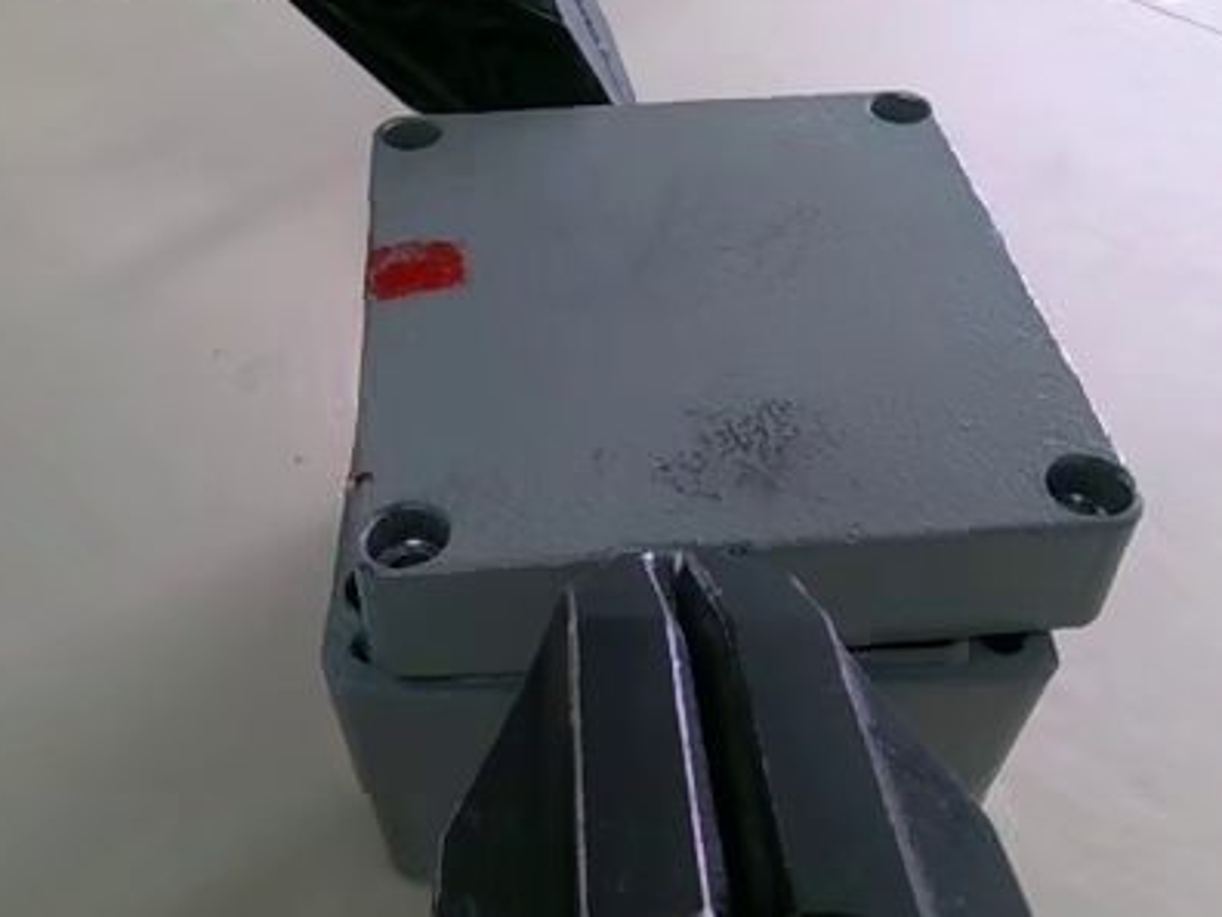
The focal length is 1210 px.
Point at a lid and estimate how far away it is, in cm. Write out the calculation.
Pixel: (711, 365)
Edge pixels: (363, 401), (1059, 354)
Size in pixels = sqrt((1059 - 363)^2 + (401 - 354)^2) = 698 px
Actual size: about 6.9 cm
Depth = focal length * actual size / size in pixels = 1210 * 6.9 / 698 = 12.0 cm
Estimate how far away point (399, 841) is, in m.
0.135
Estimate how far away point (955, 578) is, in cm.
10.8
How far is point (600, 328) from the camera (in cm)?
12.5
